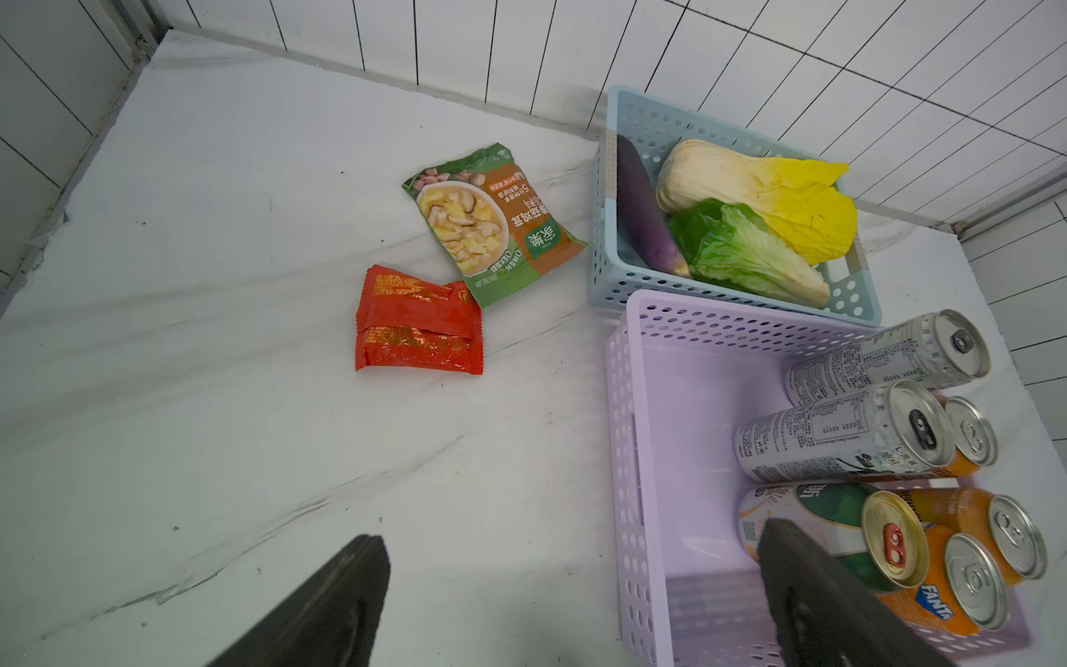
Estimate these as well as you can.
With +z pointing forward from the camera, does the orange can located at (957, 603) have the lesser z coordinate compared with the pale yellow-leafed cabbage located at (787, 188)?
yes

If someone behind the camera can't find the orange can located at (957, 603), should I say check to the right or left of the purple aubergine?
right

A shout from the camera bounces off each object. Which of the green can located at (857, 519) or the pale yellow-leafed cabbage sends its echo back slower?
the pale yellow-leafed cabbage

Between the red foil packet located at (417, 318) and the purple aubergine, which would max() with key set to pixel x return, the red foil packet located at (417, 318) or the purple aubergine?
the purple aubergine

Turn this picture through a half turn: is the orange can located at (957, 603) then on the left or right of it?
left

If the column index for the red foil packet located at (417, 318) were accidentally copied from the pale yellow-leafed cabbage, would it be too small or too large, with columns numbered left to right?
too large

